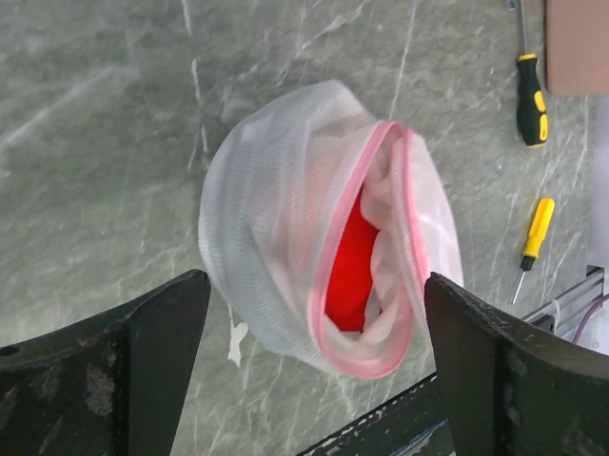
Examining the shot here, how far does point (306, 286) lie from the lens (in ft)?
0.61

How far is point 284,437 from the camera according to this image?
13.38 inches

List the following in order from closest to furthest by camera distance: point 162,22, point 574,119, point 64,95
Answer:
point 64,95
point 162,22
point 574,119

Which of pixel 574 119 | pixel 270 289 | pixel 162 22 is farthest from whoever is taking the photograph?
pixel 574 119

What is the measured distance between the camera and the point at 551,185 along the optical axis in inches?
20.92

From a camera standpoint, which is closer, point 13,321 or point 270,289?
point 270,289

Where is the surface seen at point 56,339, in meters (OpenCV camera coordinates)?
(-0.051, 0.023, 0.088)

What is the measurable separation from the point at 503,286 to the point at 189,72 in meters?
0.43

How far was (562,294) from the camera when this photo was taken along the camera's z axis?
597 mm

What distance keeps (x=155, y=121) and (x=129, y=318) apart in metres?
0.18

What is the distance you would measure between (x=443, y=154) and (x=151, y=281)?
29.2 cm

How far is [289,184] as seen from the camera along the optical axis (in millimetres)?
199

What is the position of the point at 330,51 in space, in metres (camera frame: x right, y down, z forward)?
(0.020, -0.135, 0.314)

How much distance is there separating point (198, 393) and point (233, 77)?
219 mm

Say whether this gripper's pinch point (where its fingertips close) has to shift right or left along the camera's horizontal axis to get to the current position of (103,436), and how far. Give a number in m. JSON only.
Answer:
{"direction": "left", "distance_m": 0.044}

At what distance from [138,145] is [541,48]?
1.552 feet

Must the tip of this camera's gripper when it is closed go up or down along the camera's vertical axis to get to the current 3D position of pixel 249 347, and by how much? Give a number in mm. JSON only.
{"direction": "down", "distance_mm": 71}

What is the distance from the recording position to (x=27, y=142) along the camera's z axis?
0.22 metres

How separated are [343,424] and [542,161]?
40.5 centimetres

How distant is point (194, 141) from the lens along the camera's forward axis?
0.877 ft

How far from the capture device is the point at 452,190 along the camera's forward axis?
1.364ft

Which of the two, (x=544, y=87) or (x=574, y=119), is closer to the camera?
(x=544, y=87)

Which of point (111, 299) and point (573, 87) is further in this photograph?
point (573, 87)

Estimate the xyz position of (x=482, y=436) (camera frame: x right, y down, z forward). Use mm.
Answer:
(39, 46, 87)

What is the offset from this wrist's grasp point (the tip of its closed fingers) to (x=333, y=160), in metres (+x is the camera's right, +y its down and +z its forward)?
(0.010, -0.051, 0.050)

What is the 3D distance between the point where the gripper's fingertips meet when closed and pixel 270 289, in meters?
0.06

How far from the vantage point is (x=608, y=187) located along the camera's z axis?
631 mm
